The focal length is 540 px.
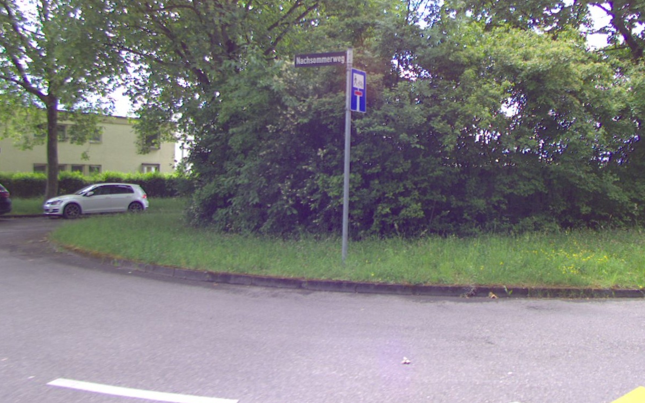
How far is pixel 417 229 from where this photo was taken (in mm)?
10537

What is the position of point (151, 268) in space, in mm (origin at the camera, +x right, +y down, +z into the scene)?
(-2853, 1063, 9104)

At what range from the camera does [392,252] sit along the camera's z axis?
863 cm

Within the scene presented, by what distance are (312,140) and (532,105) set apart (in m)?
4.35

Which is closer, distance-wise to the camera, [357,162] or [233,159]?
[357,162]

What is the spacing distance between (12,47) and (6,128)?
37.7 ft

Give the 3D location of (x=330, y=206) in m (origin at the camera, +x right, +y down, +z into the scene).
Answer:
(0.15, 0.08, 10.03)

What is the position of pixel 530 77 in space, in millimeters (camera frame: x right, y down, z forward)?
(3999, -2286, 10104)

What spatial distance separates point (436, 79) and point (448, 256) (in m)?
3.56

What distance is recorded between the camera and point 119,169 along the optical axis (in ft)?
131

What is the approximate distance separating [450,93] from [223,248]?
497 cm

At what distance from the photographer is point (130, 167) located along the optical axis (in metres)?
40.6

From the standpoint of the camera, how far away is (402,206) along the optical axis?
34.1 ft

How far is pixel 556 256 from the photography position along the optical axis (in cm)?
770

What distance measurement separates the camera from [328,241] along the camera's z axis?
9.72 meters

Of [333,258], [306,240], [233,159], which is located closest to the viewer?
[333,258]

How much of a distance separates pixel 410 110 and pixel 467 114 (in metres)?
1.16

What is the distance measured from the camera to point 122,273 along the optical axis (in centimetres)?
894

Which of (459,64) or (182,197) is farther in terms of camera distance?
(182,197)

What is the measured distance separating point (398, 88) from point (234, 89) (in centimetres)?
358

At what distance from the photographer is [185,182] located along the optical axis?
1481 centimetres

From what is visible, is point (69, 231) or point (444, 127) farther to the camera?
point (69, 231)

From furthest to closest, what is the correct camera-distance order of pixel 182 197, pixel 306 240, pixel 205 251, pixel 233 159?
pixel 182 197, pixel 233 159, pixel 306 240, pixel 205 251
